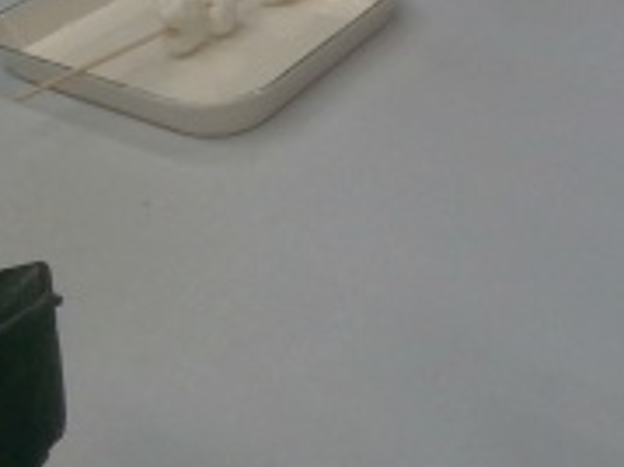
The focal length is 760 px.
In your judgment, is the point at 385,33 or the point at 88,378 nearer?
the point at 88,378

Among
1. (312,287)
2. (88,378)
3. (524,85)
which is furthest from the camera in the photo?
(524,85)

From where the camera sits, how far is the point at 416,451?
18.2cm

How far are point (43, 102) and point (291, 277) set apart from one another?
0.156m

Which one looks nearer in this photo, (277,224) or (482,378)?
(482,378)

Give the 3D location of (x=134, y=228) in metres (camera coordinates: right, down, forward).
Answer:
(-0.059, -0.002, 0.256)

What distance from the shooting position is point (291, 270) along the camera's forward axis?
0.234m

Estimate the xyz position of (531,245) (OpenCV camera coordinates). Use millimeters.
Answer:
(69, 4, 234)

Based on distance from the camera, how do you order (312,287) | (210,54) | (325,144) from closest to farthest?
(312,287) < (325,144) < (210,54)

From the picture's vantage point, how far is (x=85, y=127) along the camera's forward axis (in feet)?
1.006

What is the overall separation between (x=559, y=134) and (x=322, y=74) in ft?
0.333

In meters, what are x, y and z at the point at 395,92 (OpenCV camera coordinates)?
(0.035, -0.058, 0.312)

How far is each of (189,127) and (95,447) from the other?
0.137m

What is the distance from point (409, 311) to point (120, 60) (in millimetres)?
199

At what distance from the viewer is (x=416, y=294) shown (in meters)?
0.222

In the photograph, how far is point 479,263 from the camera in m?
0.230

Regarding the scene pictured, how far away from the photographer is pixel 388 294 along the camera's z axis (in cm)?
22.3

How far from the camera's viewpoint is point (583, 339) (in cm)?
20.4

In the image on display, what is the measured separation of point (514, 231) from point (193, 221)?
0.105m

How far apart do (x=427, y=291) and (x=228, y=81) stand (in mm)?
147

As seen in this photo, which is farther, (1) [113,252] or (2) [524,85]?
(2) [524,85]

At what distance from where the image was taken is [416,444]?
18.3 centimetres

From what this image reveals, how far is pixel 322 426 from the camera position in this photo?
0.189m
